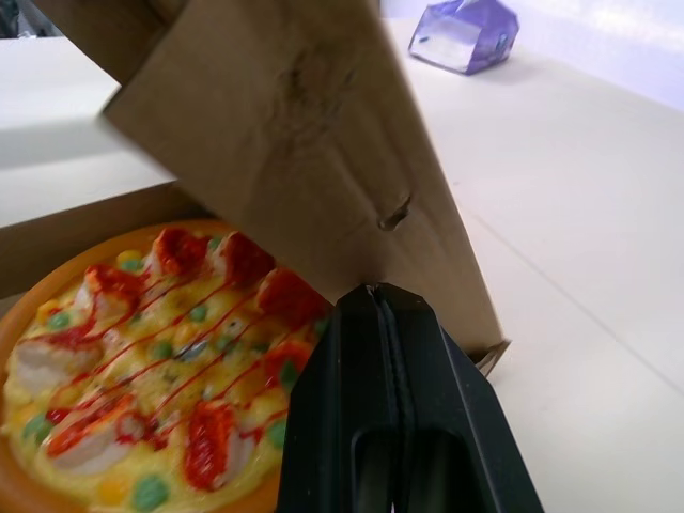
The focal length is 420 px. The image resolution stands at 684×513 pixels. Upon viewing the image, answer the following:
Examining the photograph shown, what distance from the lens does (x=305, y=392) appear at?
0.065 metres

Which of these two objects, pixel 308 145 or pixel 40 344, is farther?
pixel 40 344

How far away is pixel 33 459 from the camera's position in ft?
0.493

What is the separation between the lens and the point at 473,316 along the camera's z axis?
0.145 meters

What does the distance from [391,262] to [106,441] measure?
13.1cm

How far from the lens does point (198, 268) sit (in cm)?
22.7

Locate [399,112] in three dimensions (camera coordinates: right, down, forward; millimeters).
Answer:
(10, -24, 69)

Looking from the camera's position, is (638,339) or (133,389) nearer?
(133,389)

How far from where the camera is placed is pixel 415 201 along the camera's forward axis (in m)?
0.084

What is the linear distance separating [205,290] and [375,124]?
171 millimetres

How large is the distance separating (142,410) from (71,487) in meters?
0.032

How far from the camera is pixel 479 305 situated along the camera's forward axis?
0.141m

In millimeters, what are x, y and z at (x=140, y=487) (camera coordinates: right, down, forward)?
(-69, 80, 144)

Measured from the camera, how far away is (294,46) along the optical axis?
0.071 metres

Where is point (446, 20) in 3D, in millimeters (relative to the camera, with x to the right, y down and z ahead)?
(136, -305, 540)

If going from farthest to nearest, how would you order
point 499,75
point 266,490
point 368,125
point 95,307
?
point 499,75 → point 95,307 → point 266,490 → point 368,125

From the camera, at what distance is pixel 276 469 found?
0.155 metres

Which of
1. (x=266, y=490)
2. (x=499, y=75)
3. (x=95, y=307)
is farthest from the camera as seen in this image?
(x=499, y=75)

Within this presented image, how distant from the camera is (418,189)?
8.2 centimetres

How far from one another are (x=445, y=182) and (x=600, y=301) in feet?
0.735

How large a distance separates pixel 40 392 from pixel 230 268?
96mm

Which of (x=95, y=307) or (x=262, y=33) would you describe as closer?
(x=262, y=33)

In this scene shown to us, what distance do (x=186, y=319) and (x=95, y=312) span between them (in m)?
0.042
